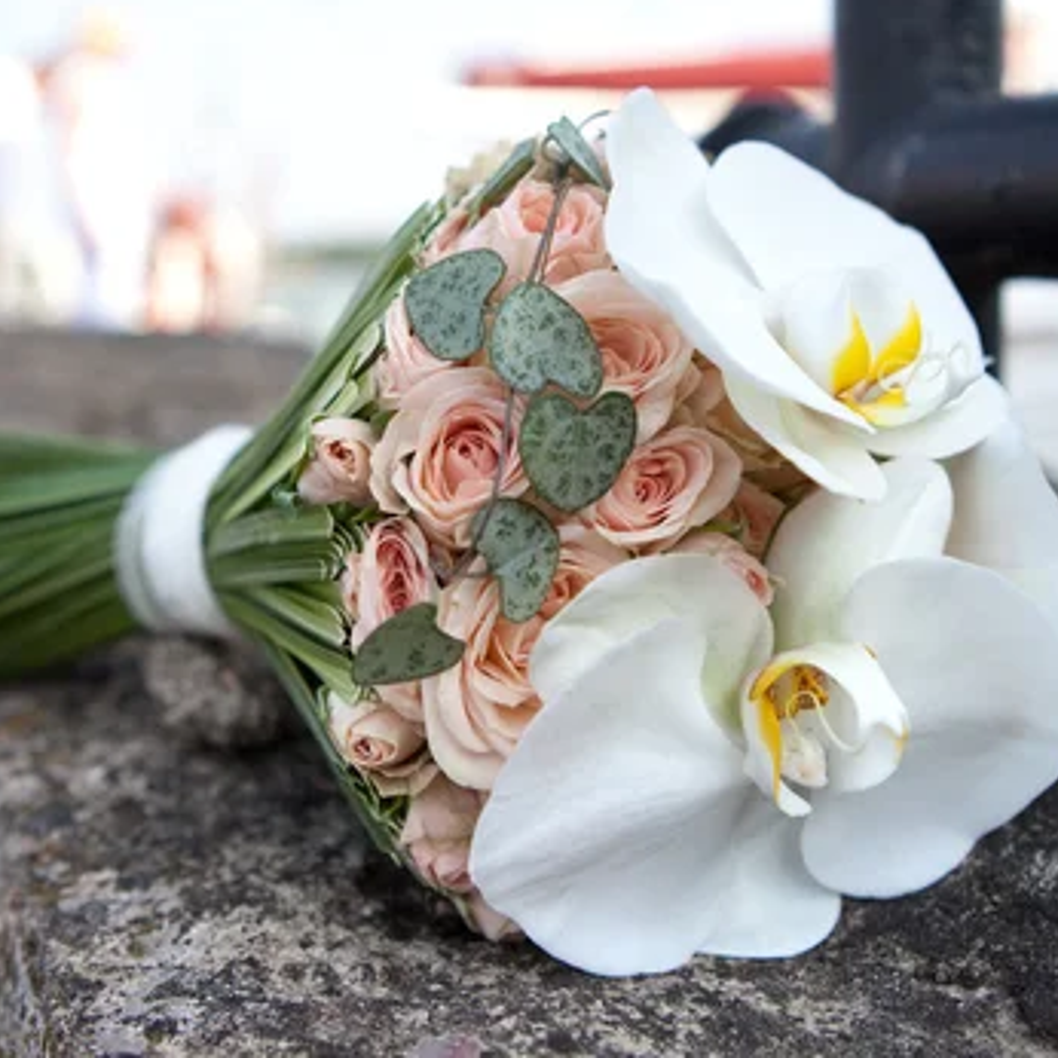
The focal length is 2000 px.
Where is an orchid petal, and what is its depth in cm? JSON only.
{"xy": [625, 817], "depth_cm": 32.8}
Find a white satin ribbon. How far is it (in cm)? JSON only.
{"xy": [172, 539], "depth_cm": 45.4}
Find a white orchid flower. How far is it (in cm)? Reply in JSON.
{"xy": [790, 720], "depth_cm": 33.6}
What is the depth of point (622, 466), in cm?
33.9
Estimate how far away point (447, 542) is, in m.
0.345
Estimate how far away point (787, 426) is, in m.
0.338
